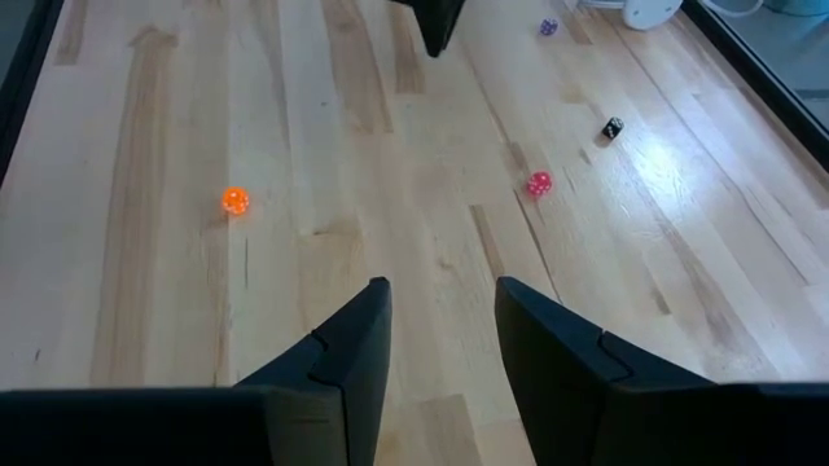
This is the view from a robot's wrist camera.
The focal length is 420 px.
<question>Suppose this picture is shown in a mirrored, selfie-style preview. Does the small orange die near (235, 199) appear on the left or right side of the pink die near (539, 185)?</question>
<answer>right</answer>
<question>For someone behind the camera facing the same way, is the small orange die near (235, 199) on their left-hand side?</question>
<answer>yes</answer>
